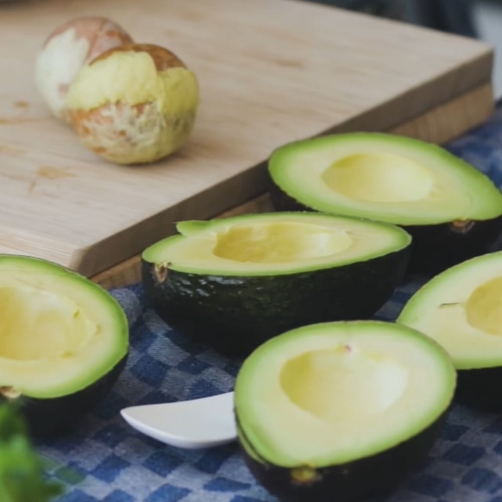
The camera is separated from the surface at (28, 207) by 75.9 centimetres.
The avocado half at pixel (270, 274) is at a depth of 65.2 centimetres.
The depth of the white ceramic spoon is 62.6 centimetres.
